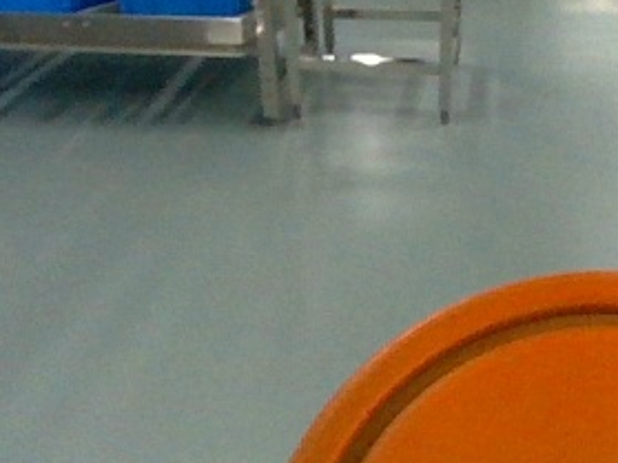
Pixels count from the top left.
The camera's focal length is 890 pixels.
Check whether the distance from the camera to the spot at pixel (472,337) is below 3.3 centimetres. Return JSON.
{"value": false}

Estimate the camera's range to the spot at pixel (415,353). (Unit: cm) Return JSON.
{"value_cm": 7.1}

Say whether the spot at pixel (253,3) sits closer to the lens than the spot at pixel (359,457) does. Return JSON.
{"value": false}

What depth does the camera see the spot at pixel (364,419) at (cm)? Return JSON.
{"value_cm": 7.2}

